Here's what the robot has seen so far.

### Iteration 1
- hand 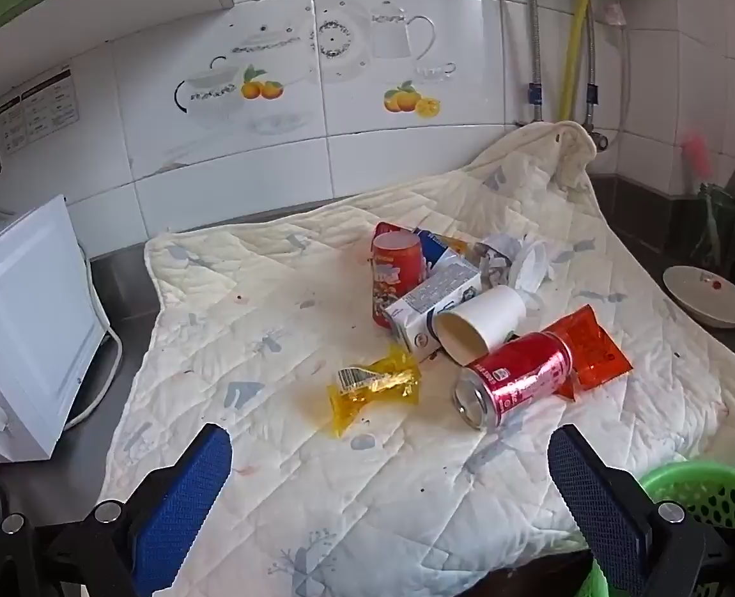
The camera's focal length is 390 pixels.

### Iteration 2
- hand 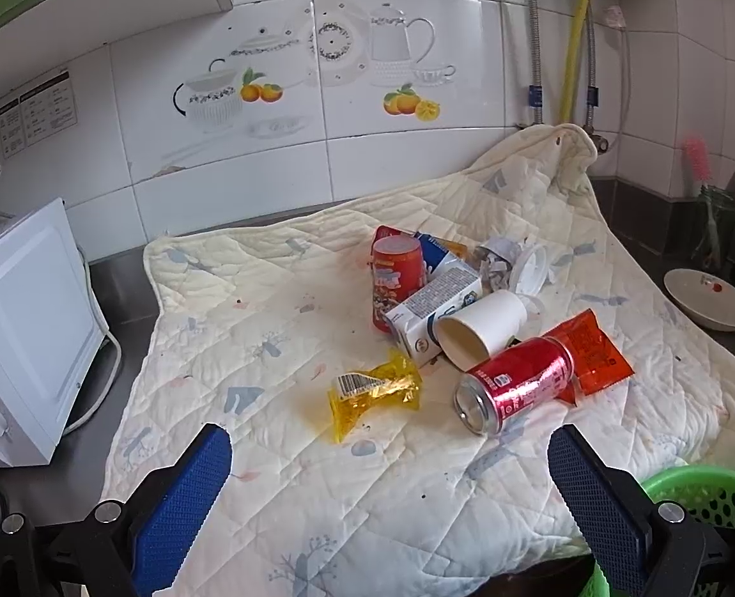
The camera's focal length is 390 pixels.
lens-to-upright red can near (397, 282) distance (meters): 0.453
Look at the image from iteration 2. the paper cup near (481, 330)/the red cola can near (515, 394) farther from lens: paper cup
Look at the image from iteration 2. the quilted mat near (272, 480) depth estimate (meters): 0.324
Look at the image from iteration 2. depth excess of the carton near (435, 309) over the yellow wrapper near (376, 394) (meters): 0.056
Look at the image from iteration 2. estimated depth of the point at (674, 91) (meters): 0.517
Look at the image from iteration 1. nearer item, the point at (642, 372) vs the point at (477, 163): point at (642, 372)
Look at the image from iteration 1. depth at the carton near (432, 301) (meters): 0.417
